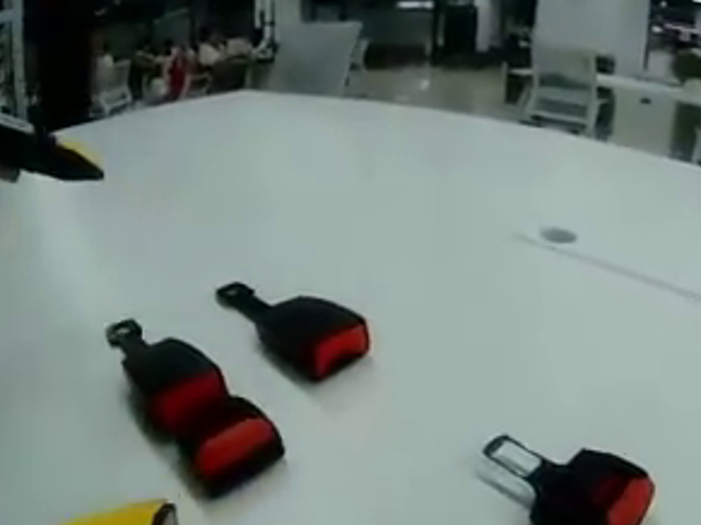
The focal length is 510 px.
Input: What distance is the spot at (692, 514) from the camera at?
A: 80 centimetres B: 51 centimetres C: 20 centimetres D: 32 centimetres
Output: C
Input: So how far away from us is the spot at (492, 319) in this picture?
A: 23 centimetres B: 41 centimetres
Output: B
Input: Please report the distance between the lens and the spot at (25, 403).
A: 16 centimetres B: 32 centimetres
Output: B
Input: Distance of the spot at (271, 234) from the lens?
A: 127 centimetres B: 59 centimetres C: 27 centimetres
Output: B
